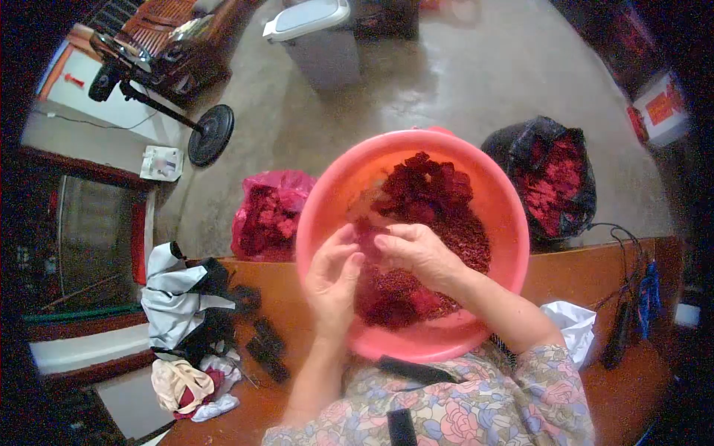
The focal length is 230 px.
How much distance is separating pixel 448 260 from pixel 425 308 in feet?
0.554

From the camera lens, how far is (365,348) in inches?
11.98

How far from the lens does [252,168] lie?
100.2 cm

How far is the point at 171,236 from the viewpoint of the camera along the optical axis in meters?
1.047

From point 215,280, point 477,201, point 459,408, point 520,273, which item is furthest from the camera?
point 215,280

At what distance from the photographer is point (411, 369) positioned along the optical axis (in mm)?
270

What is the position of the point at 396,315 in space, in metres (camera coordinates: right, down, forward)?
(0.065, 0.153, 0.380)

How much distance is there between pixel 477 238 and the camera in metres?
0.377

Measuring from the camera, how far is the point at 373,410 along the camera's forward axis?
0.676 feet

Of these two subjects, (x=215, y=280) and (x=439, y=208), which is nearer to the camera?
(x=439, y=208)

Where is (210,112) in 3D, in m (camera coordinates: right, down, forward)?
(-0.874, -0.686, 1.000)

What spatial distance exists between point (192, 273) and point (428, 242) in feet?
1.893

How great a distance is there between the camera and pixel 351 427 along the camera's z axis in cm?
18.3

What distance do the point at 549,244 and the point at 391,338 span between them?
0.586 m

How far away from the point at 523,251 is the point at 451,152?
197 millimetres

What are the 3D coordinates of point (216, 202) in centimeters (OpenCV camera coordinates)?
(-74.7, -13.8, 102.2)

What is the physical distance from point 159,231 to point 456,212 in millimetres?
1628

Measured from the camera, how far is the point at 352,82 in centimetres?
92.5

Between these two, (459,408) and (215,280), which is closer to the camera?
(459,408)

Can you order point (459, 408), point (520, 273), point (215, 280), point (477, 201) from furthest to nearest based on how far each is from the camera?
1. point (215, 280)
2. point (477, 201)
3. point (520, 273)
4. point (459, 408)

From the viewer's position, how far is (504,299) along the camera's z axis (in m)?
0.245

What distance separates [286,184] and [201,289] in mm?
401

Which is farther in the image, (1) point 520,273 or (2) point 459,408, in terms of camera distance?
(1) point 520,273
